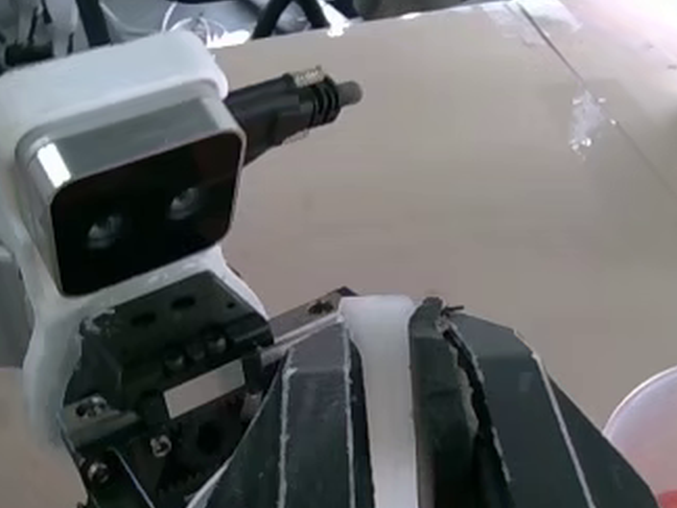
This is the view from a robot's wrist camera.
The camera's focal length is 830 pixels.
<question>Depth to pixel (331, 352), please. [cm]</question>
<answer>8.3 cm</answer>
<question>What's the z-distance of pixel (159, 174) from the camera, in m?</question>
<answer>0.165 m</answer>
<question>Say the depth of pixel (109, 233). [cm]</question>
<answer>17.0 cm</answer>
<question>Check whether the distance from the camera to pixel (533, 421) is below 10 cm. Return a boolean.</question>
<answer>True</answer>
